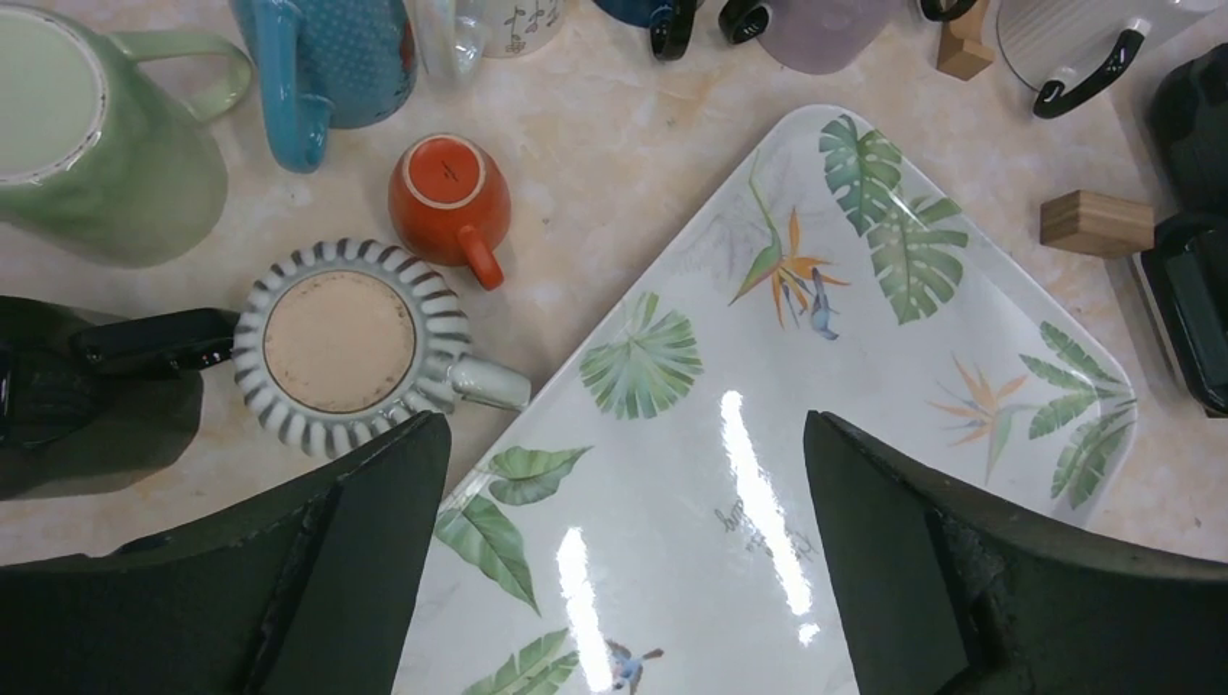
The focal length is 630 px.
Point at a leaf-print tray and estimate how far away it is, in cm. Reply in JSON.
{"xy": [624, 578], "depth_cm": 33.4}
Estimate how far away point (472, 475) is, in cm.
31.5
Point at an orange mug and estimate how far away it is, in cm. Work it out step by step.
Pixel: (449, 199)
Edges: (393, 175), (507, 229)
Size in pixels = √((507 - 393)² + (229 - 175)²) = 126 px
Physical size ≈ 6.4 cm
Distance = focal length × physical size / size in pixels = 630 × 6.4 / 126 = 32.0 cm
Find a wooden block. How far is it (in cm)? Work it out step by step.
Pixel: (1098, 225)
Edges: (1092, 254), (1103, 195)
Size in pixels = √((1103 - 1092)² + (254 - 195)²) = 60 px
Physical size ≈ 3.9 cm
Distance = focal length × physical size / size in pixels = 630 × 3.9 / 60 = 41.0 cm
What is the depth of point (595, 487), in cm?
33.8
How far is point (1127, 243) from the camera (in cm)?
40.7
